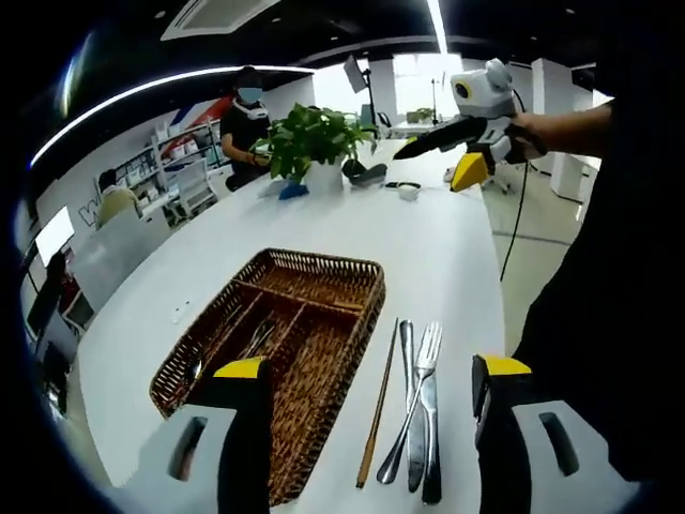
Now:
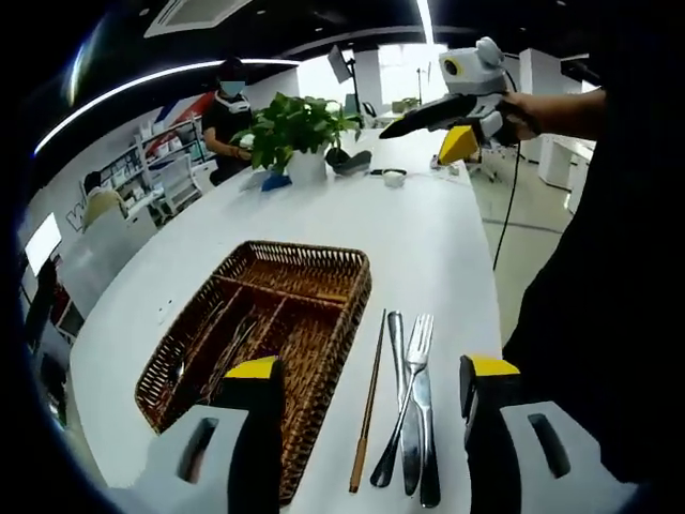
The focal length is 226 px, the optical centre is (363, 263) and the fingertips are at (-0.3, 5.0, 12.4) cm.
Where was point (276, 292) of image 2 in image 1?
[296, 299]
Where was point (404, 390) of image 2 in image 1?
[412, 393]
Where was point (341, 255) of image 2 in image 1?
[358, 266]
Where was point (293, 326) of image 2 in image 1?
[310, 330]
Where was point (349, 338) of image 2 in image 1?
[363, 344]
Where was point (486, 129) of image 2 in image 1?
[496, 154]
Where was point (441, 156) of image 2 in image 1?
[454, 181]
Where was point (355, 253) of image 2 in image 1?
[371, 264]
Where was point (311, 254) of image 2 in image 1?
[329, 264]
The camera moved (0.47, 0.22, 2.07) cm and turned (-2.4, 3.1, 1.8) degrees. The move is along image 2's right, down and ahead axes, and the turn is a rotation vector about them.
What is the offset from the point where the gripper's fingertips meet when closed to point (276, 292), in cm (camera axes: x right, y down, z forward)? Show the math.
Same point in image 1: (296, 299)
Lens distortion: small
Corrected for the turn = (296, 299) rotated by (2.4, -3.1, -1.8) degrees = (284, 292)
Parallax in x = 284 − 276 = 8 px, too small to triangulate
Depth ≈ 27.7 cm
Right of the camera ≈ -11.3 cm
Down from the camera ≈ 3.8 cm
Offset = (right, down, depth) − fingertips = (-11.3, 3.8, 27.7) − (-0.3, 5.0, 12.4) = (-11.0, -1.2, 15.3) cm
Would closing now pinch that exact spot? no
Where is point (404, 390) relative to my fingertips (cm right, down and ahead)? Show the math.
Same point in image 1: (412, 393)
Lens distortion: too large to triangulate
Depth ≈ 21.3 cm
Right of the camera ≈ 4.4 cm
Down from the camera ≈ 13.6 cm
Offset = (right, down, depth) − fingertips = (4.4, 13.6, 21.3) − (-0.3, 5.0, 12.4) = (4.7, 8.6, 8.9) cm
Would closing now pinch that exact spot? no
